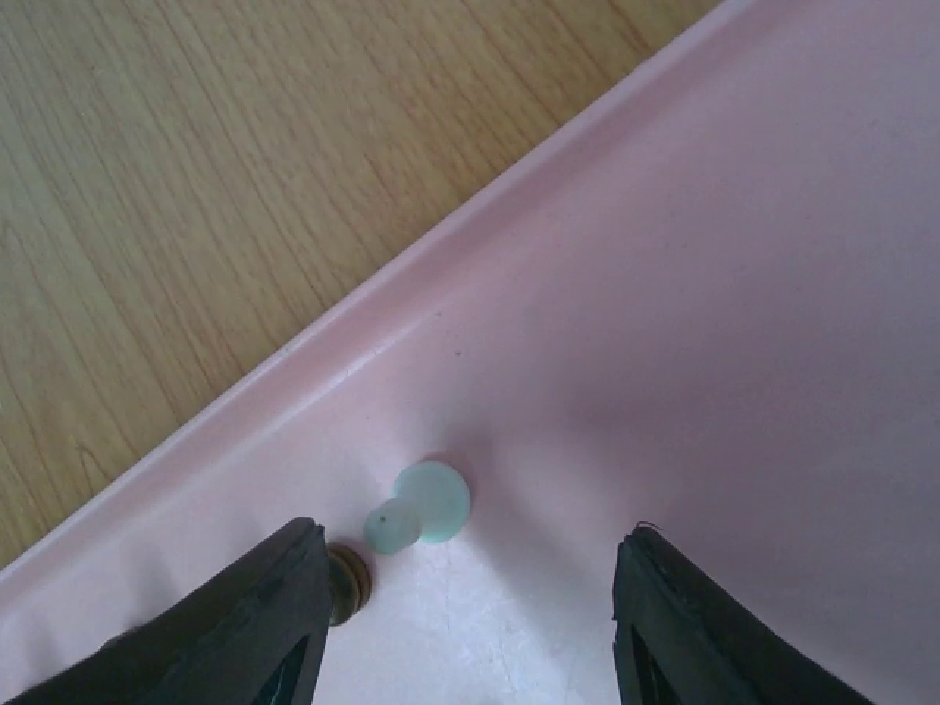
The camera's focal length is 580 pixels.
The along-axis distance from the fingertips to the pink tray seen at [673, 326] works out to 1.9 centimeters.
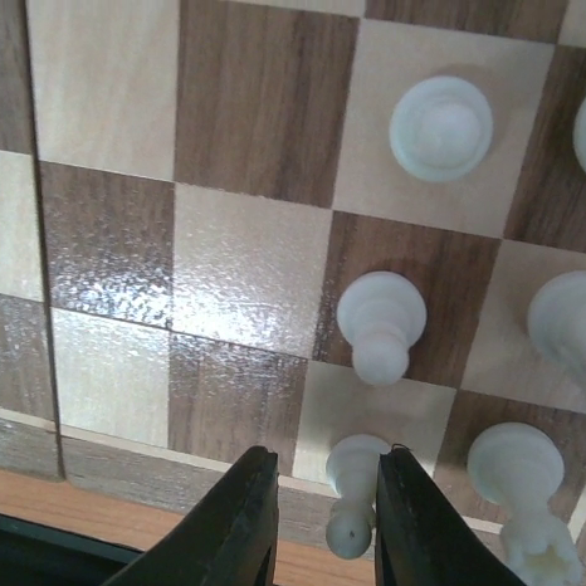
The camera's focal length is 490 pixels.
The along-axis distance from the fingertips to the chessboard seen at [165, 181] works out to 2.0 centimeters.
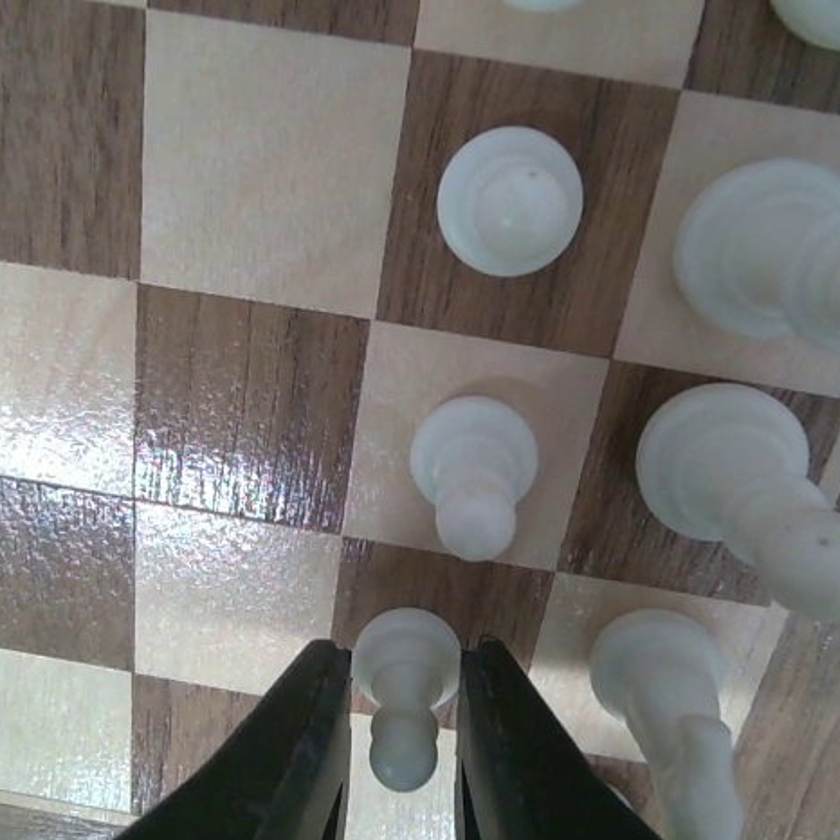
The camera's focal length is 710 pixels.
The along-axis distance from the fingertips to the chessboard seen at [155, 310] works out to 1.5 centimeters.
